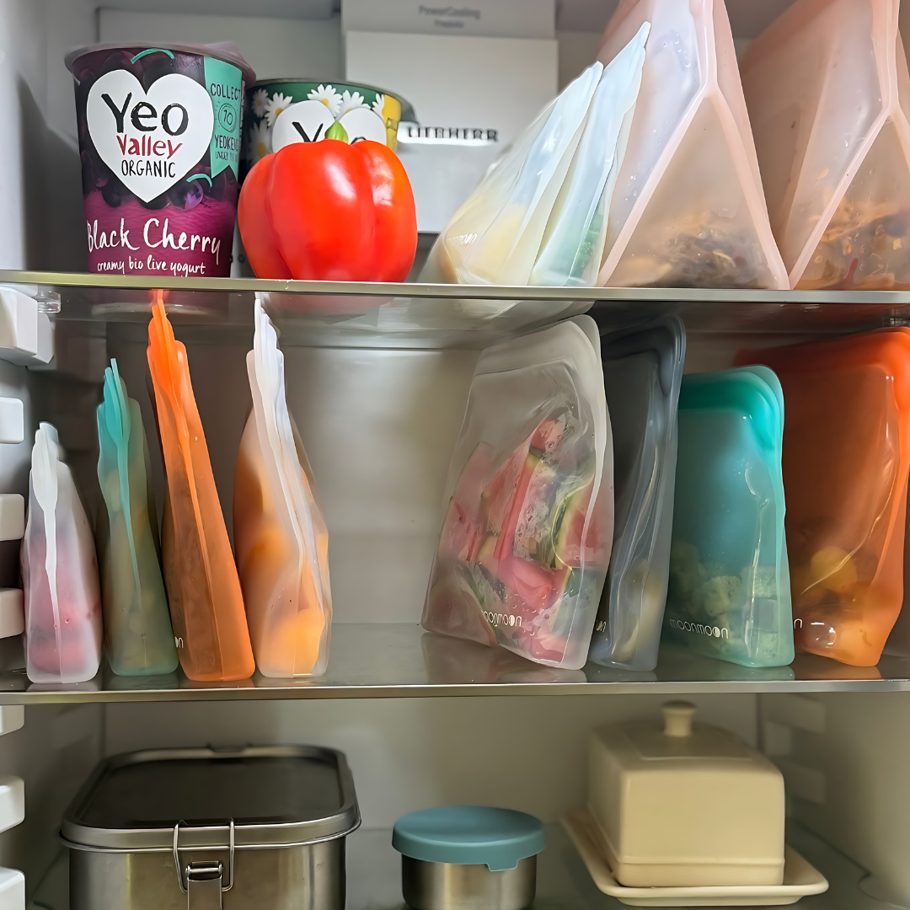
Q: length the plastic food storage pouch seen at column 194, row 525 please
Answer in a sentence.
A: That's around 18.8 cm.
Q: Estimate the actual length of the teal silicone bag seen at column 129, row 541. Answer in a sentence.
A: It's 16.0 cm long.
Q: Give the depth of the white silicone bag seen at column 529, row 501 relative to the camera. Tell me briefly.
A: 74.8 cm or so.
